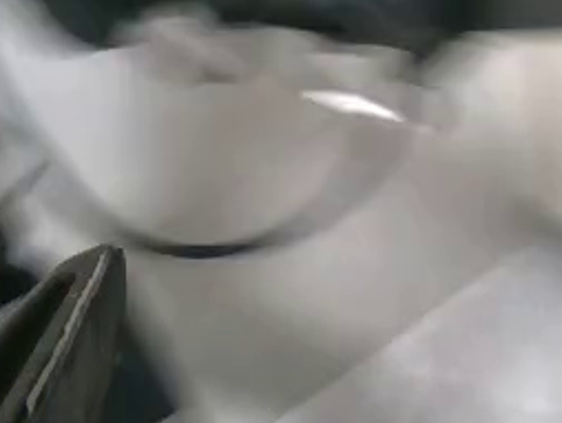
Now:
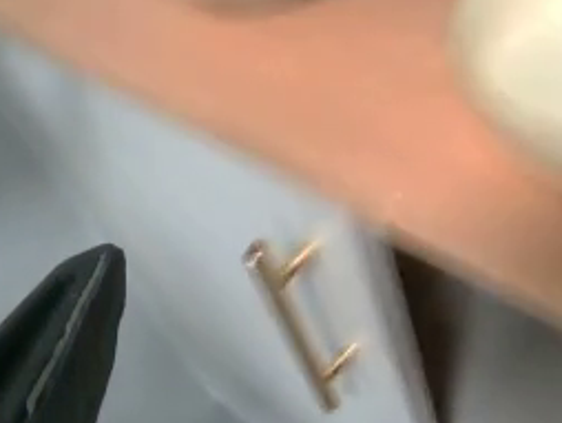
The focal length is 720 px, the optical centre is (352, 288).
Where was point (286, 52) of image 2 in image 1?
out of view
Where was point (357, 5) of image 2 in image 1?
out of view
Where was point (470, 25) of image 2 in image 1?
out of view
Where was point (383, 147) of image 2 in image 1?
out of view
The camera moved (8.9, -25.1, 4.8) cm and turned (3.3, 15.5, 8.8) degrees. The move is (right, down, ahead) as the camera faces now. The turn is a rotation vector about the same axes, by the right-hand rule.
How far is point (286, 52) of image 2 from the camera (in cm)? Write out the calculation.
Match in image 1: out of view, so can't triangulate
Depth ≈ 31.9 cm
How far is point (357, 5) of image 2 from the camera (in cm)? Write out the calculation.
Match in image 1: out of view, so can't triangulate
Depth ≈ 32.2 cm
